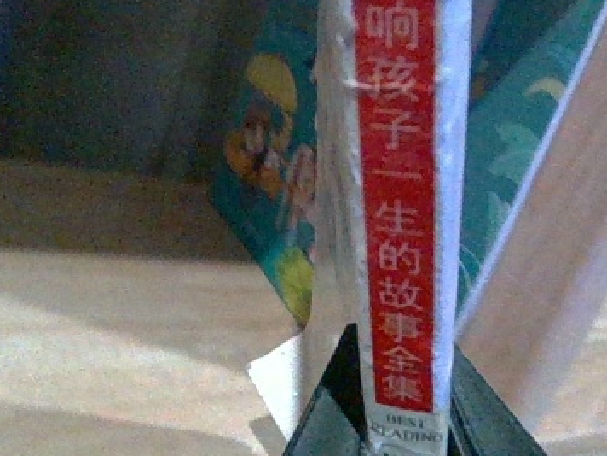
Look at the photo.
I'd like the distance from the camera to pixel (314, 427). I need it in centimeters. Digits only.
8

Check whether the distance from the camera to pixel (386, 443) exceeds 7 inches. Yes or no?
no

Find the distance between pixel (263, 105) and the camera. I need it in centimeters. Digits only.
44

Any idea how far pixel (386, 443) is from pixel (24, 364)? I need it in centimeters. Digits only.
25

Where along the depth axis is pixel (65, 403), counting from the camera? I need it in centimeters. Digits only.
27

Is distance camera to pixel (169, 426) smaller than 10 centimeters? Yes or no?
no

